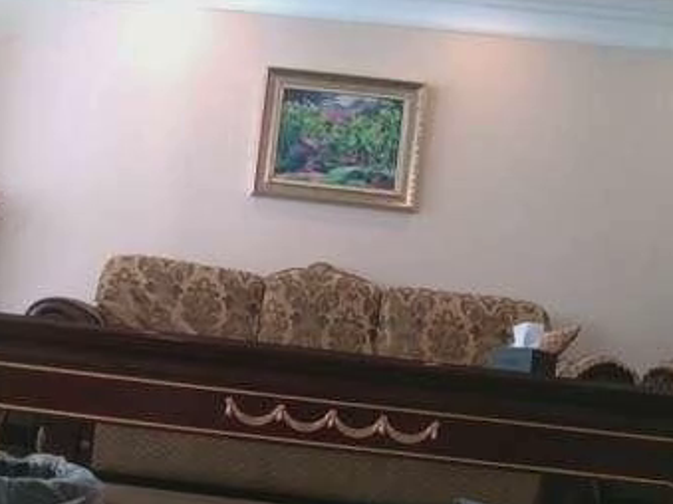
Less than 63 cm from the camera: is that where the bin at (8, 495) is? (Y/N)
N

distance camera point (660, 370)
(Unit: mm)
Maybe 2734 mm.

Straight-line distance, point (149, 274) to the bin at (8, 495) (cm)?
Around 255.3 cm.

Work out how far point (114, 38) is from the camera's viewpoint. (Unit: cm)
Point (114, 38) sits about 393.2 cm away.

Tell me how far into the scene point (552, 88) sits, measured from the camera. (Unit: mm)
Estimated at 4084 mm.

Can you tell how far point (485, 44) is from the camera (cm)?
Estimated at 409.5 cm.

